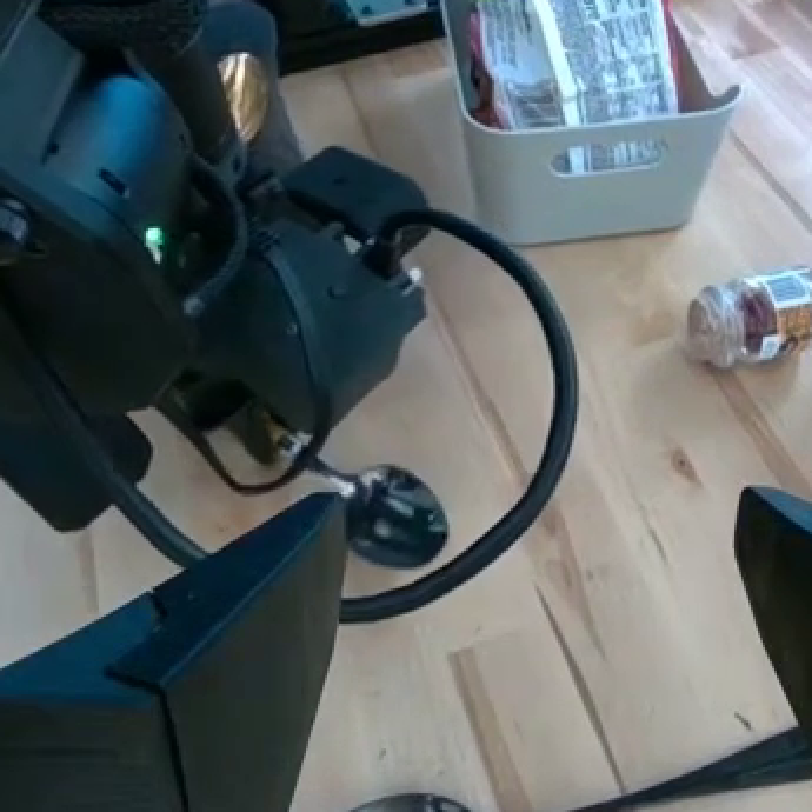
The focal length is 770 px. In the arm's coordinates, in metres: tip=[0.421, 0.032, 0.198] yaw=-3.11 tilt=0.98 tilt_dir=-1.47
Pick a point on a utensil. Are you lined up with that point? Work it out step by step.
Utensil: pixel (775, 761)
Spot straight below the gripper: (567, 782)
Gap right in the picture ≈ 0.075 m
Gap up in the picture ≈ 0.007 m
Picture right, in the arm's axes = (cos(yaw), sin(yaw)) = (cos(-3.11), sin(-3.11)) = (-1.000, -0.032)
Picture up, in the arm's axes = (-sin(yaw), cos(yaw)) = (0.032, -1.000)
Move = gap right × picture right + gap up × picture up = 0.075 × (-1.000, -0.032) + 0.007 × (0.032, -1.000) = (-0.075, -0.009) m
New position = tip + move = (0.421, 0.032) + (-0.075, -0.009) = (0.346, 0.023) m
Length of the move = √((-0.075)² + (-0.009)²) = 0.076 m
Lined up (within 0.02 m)? 0.076 ≥ 0.02, so no
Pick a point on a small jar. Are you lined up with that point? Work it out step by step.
Small jar: pixel (759, 316)
Spot straight below the gripper: (567, 782)
Gap right in the picture ≈ 0.097 m
Gap up in the picture ≈ 0.187 m
Picture right, in the arm's axes = (cos(yaw), sin(yaw)) = (cos(-3.11), sin(-3.11)) = (-1.000, -0.032)
Picture up, in the arm's axes = (-sin(yaw), cos(yaw)) = (0.032, -1.000)
Move = gap right × picture right + gap up × picture up = 0.097 × (-1.000, -0.032) + 0.187 × (0.032, -1.000) = (-0.091, -0.190) m
New position = tip + move = (0.421, 0.032) + (-0.091, -0.190) = (0.330, -0.158) m
Length of the move = √((-0.091)² + (-0.190)²) = 0.211 m
Lined up (within 0.02 m)? 0.211 ≥ 0.02, so no
